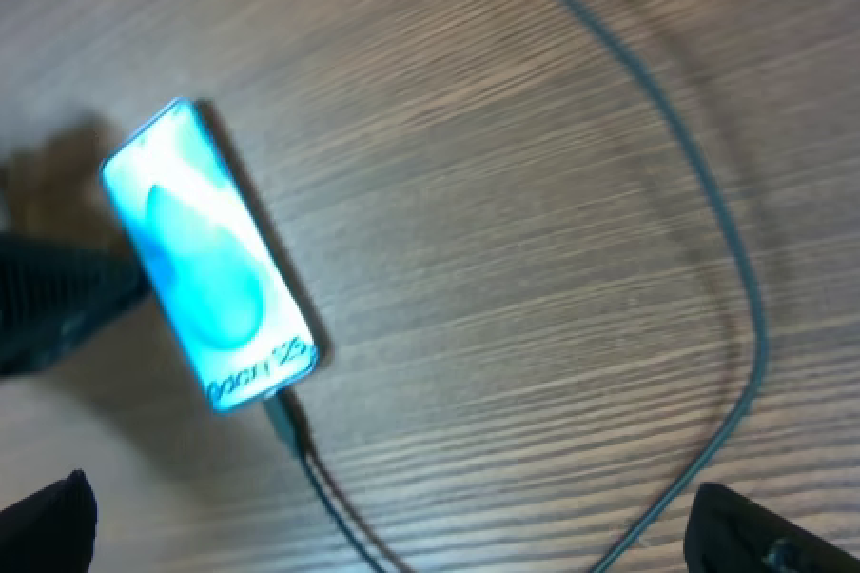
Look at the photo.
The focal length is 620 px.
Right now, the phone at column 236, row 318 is 218 millimetres from the gripper tips.
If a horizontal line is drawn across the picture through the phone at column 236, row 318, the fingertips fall below it.
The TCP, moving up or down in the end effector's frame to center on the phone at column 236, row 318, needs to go 67 millimetres down.
